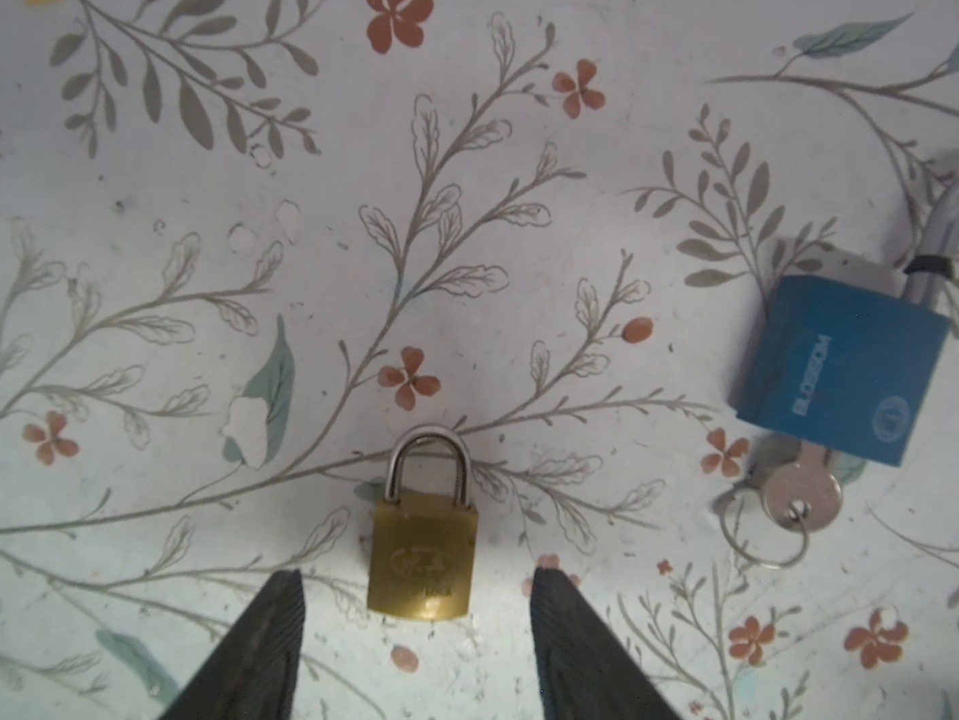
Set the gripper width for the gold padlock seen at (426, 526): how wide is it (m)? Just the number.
0.024
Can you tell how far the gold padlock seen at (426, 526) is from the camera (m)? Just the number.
0.104
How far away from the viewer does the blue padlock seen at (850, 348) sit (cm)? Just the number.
10.1
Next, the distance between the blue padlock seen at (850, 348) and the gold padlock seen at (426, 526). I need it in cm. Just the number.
10.3
